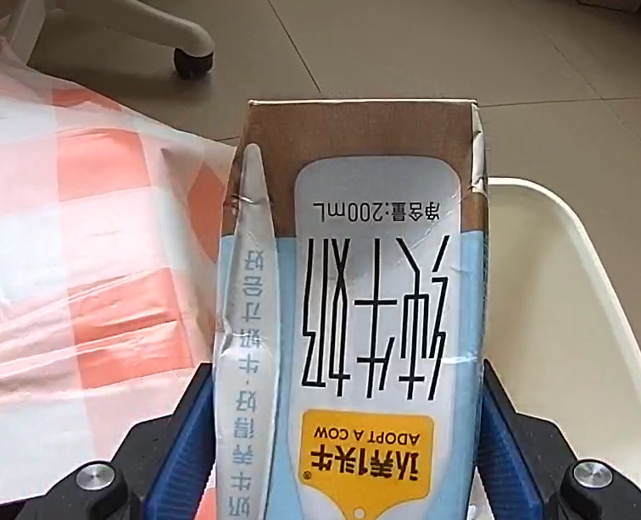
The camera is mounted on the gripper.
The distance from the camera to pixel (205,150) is 0.372 m.
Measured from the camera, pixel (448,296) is 0.094 m away.
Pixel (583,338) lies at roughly 0.312 m from the camera.
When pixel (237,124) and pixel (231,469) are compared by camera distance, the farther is pixel (237,124).
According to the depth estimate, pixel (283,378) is 0.101 m from the camera.
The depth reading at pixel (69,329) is 0.233 m.
